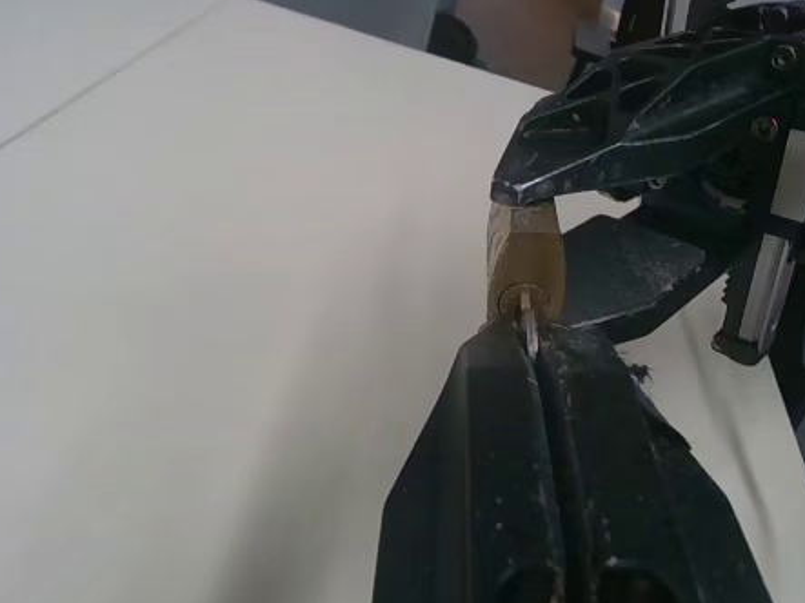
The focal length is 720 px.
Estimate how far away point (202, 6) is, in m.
0.508
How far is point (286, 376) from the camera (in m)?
0.260
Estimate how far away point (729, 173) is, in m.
0.152
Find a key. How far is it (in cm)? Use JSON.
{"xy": [522, 306], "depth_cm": 10.0}
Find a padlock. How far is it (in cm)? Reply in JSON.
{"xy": [526, 253], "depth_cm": 10.5}
